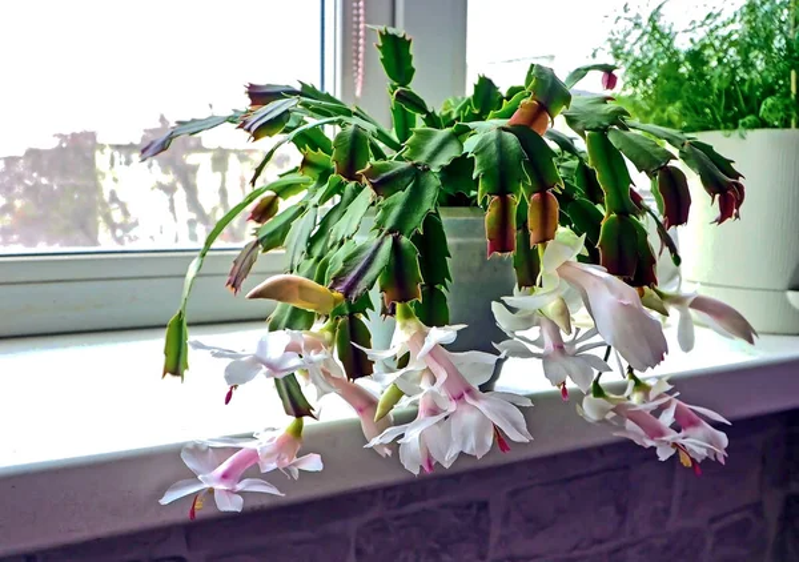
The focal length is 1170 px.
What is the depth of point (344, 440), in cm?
75.6
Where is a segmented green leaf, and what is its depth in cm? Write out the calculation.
Location: (498, 164)
Edges: (496, 129), (501, 195)
Size in pixels = √((501 - 496)² + (195 - 129)²) = 66 px
Actual size ≈ 3.4 cm
Depth = focal length · actual size / size in pixels = 1170 · 3.4 / 66 = 60.3 cm
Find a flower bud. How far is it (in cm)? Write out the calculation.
Location: (297, 293)
Edges: (256, 286), (342, 300)
Size in pixels = √((342 - 256)² + (300 - 286)²) = 87 px
Actual size ≈ 4.6 cm
Depth = focal length · actual size / size in pixels = 1170 · 4.6 / 87 = 61.9 cm
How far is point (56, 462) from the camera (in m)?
0.665
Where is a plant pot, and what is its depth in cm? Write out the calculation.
Location: (464, 284)
Edges: (448, 348), (482, 211)
Size in pixels = √((482 - 448)² + (348 - 211)²) = 141 px
Actual size ≈ 9.1 cm
Depth = focal length · actual size / size in pixels = 1170 · 9.1 / 141 = 75.5 cm
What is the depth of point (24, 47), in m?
0.986
